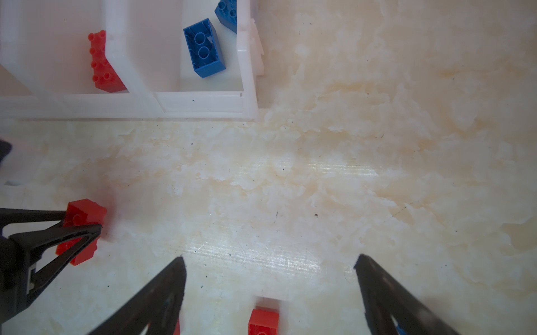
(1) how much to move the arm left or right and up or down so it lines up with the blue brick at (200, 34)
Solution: 75 millimeters left, 111 millimeters up
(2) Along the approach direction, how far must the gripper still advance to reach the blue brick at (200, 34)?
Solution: 186 millimeters
